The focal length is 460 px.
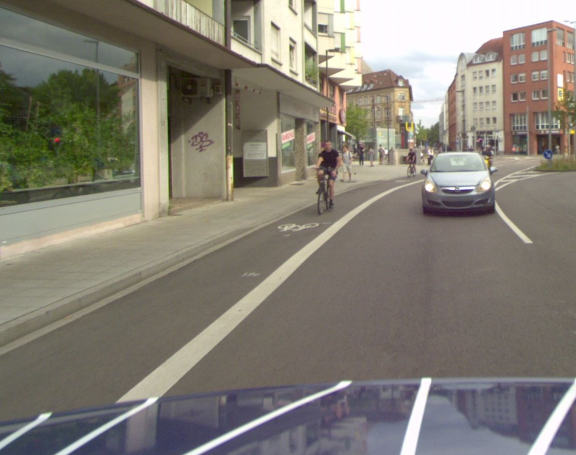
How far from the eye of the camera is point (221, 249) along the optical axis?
866 cm

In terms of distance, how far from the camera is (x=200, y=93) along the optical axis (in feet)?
43.6

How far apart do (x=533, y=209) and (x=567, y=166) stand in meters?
17.8

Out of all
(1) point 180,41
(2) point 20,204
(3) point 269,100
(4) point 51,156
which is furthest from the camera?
(3) point 269,100

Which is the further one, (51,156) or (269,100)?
(269,100)

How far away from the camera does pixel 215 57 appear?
1129cm

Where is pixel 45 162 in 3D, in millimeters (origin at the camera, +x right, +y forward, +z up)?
(-3507, 8392, 1098)

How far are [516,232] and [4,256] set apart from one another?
762cm

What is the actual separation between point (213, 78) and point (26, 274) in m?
7.50

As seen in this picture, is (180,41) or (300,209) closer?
(180,41)

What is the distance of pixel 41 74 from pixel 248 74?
4.71 meters

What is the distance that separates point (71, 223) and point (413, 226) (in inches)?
231

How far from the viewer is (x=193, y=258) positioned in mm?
7869

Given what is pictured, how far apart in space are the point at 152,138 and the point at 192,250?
3345 millimetres

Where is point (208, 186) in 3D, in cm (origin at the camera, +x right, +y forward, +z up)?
(-201, 1406, 120)

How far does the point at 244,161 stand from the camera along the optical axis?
18392 millimetres

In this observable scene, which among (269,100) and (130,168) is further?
(269,100)

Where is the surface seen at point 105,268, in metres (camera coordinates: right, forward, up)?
(-2.27, 7.39, -0.47)

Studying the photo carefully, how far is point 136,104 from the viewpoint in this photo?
9977 mm

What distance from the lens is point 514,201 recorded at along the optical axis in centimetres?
1164

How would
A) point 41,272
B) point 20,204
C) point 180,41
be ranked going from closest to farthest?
point 41,272 < point 20,204 < point 180,41

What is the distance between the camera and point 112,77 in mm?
9244

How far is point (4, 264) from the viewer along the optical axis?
7.62m
